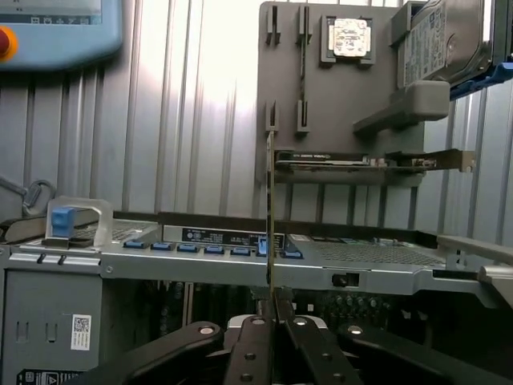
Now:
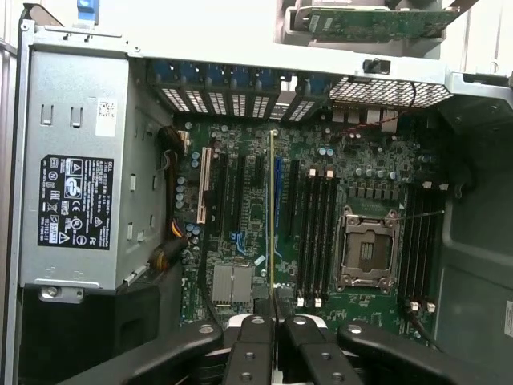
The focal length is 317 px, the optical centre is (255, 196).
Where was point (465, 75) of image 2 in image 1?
[435, 271]
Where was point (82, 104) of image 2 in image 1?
[57, 320]
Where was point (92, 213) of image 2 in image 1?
out of view
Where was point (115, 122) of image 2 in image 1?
[89, 336]
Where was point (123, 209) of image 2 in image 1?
out of view
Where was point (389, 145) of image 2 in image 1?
hidden
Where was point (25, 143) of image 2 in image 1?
out of view
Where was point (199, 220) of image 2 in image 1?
hidden
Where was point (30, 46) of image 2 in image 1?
[6, 269]
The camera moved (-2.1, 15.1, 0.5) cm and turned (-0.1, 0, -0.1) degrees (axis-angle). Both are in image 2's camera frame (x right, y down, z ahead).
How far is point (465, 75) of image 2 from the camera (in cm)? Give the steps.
Match in image 1: (435, 271)
Lens distortion: small
With the camera's turn undone = (435, 271) rotated by (0.1, 0, 0.1) degrees = (435, 271)
Shift in y = 271 - 75 = 196 px
Pixels from centre = 271 - 196 = 75 px
Depth = (focal length × move down - pixels from centre × move ahead) / shift = (317 × 15.1 - 75 × 0.5) / 196 = (4786.7 - 37.5) / 196 = 4749.2 / 196 = 24.2 cm
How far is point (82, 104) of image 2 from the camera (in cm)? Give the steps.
Match in image 1: (57, 320)
Lens distortion: small
With the camera's turn undone = (57, 320) rotated by (0.1, 0, 0.1) degrees = (57, 319)
Shift in y = 319 - 104 = 215 px
Pixels from centre = 319 - 196 = 123 px
Depth = (focal length × move down - pixels from centre × move ahead) / shift = (317 × 15.1 - 123 × 0.5) / 215 = (4786.7 - 61.5) / 215 = 4725.2 / 215 = 22.0 cm
